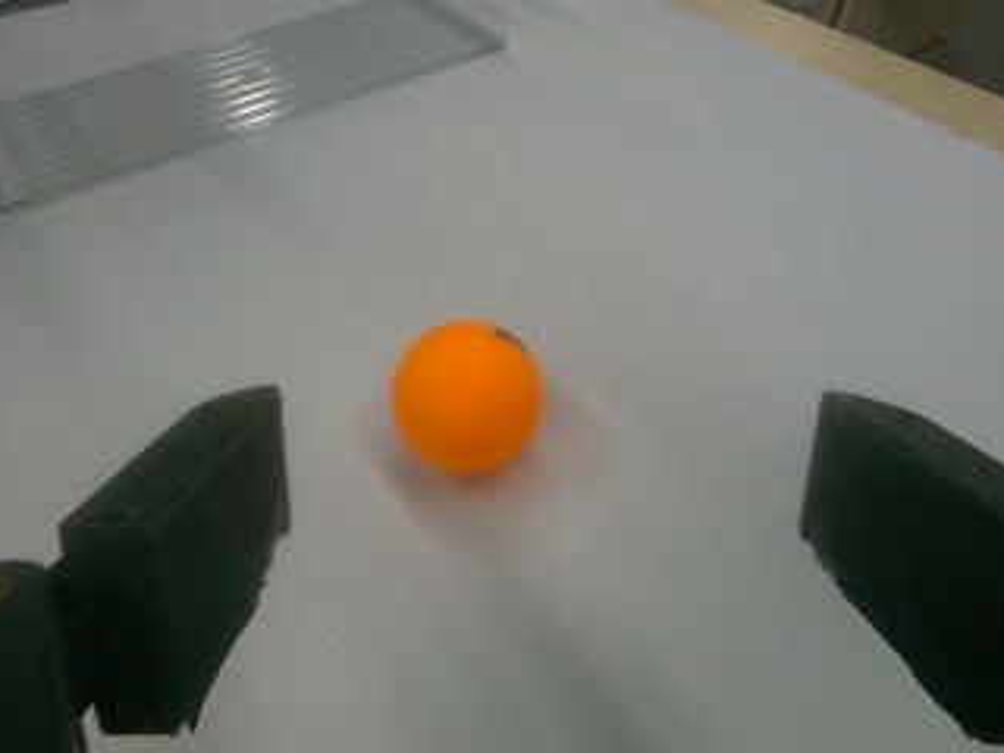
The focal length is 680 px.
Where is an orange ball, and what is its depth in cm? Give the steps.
Position in the image: (465, 384)
Endpoints: (414, 344), (521, 450)
Span in pixels = sqrt((521 - 414)**2 + (450 - 344)**2) = 151 px
Actual span ~ 3.8 cm
Distance from the camera = focal length * actual span / span in pixels = 680 * 3.8 / 151 = 17.1 cm
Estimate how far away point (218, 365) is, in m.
0.219
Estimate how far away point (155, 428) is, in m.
0.203
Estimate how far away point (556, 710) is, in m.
0.154
